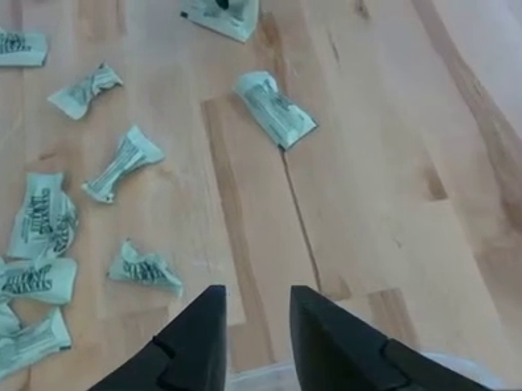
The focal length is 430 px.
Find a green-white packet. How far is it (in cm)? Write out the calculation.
Pixel: (286, 120)
Endpoints: (257, 121), (283, 97)
Size in the image = √((283 - 257)² + (121 - 97)²) = 35 px
Physical size ≈ 2.4 cm
Distance from the camera = focal length × physical size / size in the image = 430 × 2.4 / 35 = 29.5 cm
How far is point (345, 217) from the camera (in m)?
0.255
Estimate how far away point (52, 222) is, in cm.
27.9
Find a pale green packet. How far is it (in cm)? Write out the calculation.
Pixel: (72, 99)
Endpoints: (62, 110), (111, 68)
Size in the image = √((111 - 62)² + (110 - 68)²) = 65 px
Physical size ≈ 4.7 cm
Distance from the camera = focal length × physical size / size in the image = 430 × 4.7 / 65 = 31.1 cm
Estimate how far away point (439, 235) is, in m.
0.243
